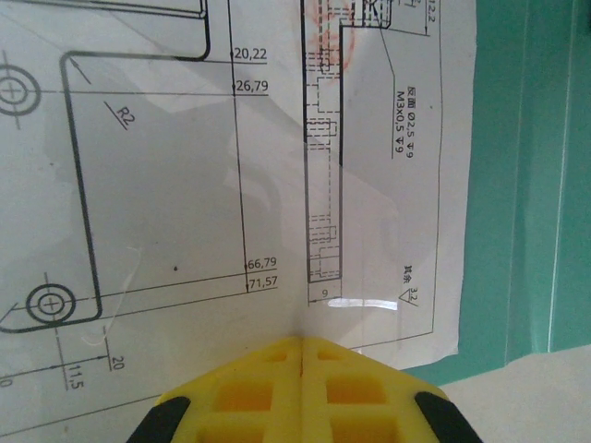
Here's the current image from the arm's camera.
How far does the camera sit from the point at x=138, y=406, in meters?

0.082 meters

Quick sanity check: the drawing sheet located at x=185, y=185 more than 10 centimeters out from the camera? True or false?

false

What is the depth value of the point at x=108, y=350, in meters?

0.077 meters

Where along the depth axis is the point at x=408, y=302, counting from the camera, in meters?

0.105 meters

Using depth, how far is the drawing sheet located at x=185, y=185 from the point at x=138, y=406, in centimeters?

5.2 centimeters

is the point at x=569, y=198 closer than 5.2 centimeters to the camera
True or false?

false

